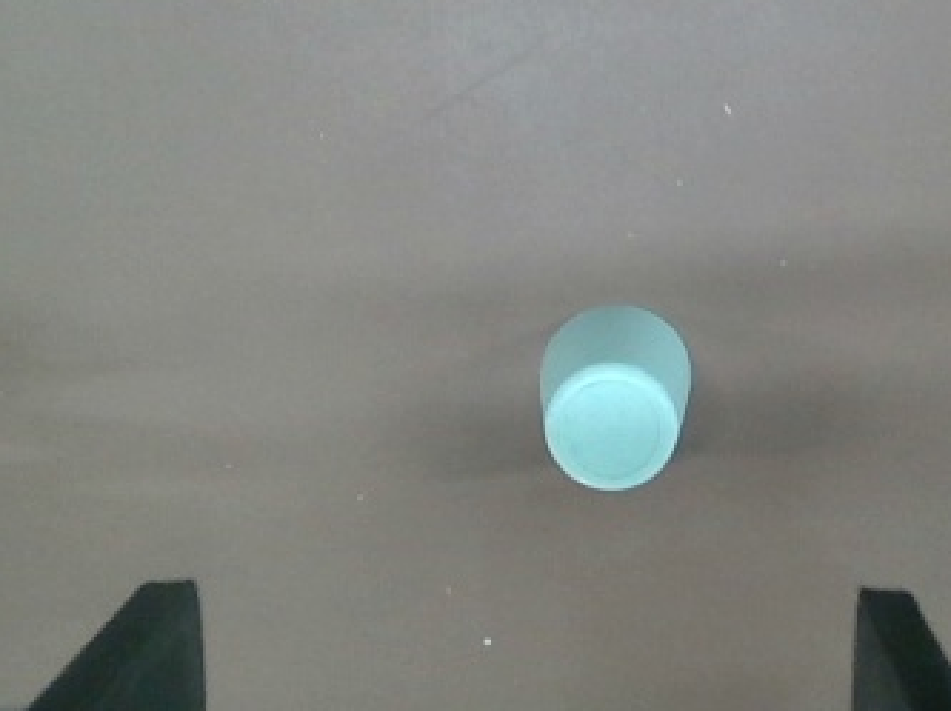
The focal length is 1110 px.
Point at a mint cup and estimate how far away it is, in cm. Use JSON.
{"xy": [615, 364], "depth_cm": 47.2}
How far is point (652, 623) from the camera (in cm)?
56.9
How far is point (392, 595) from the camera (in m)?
0.570
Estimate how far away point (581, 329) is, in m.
0.528
